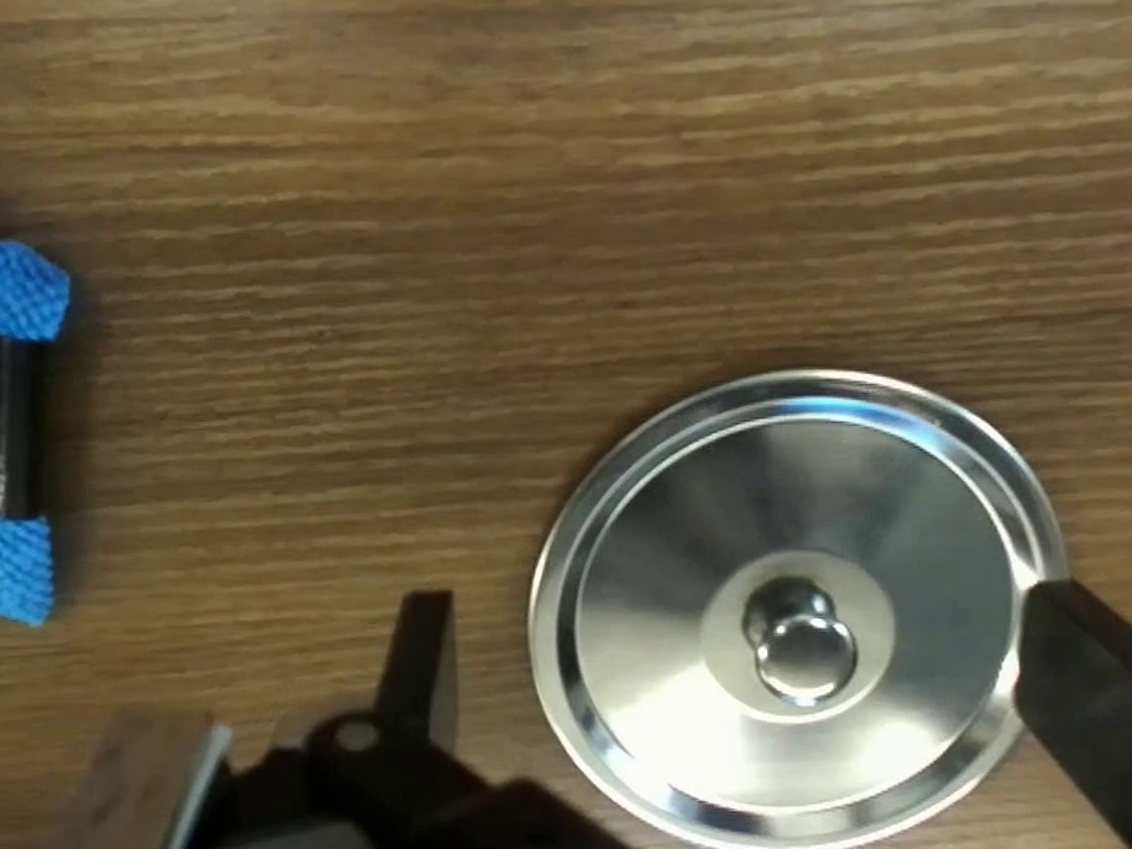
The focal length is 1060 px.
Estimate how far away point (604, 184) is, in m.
0.18
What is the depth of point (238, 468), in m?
0.19
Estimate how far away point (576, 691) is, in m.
0.20
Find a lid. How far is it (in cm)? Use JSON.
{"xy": [805, 539], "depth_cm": 19.3}
